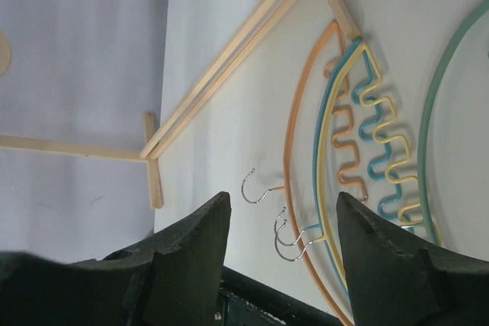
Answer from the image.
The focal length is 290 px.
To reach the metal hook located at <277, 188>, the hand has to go left.
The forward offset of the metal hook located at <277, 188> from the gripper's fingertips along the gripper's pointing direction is 6.5 inches.
